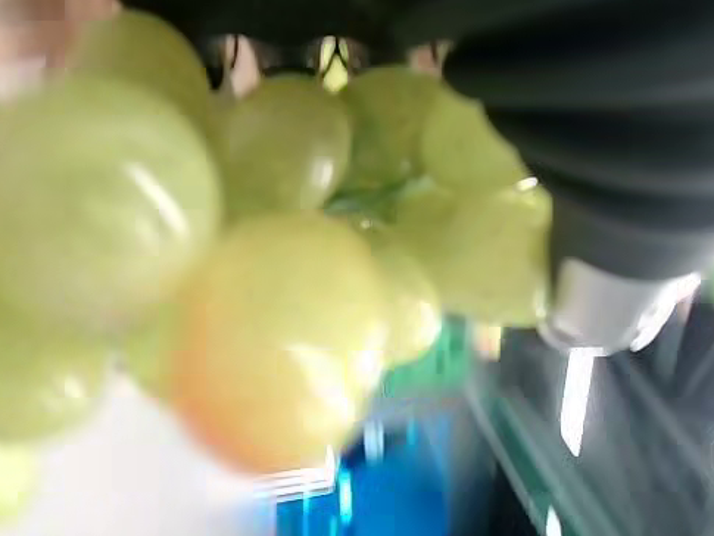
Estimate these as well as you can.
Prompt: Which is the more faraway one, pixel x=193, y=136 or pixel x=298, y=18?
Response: It would be pixel x=298, y=18.

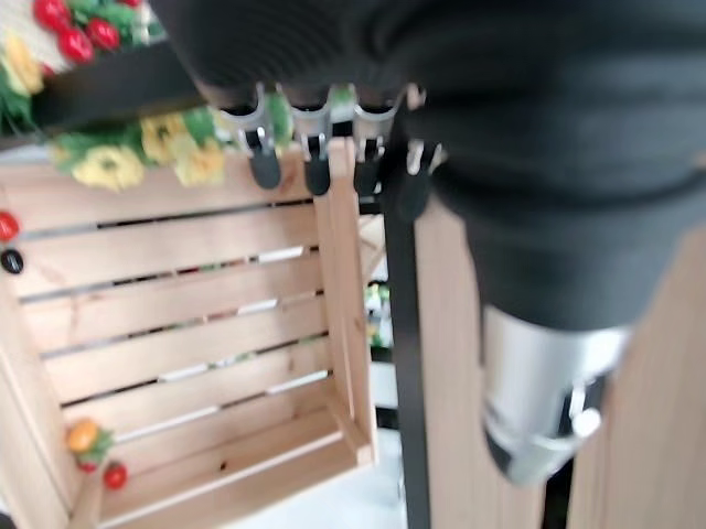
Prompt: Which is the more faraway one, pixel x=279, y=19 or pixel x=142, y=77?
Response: It would be pixel x=142, y=77.

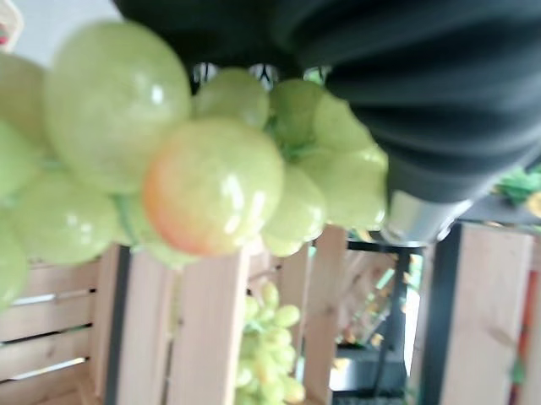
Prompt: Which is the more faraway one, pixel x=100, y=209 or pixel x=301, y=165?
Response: It would be pixel x=301, y=165.

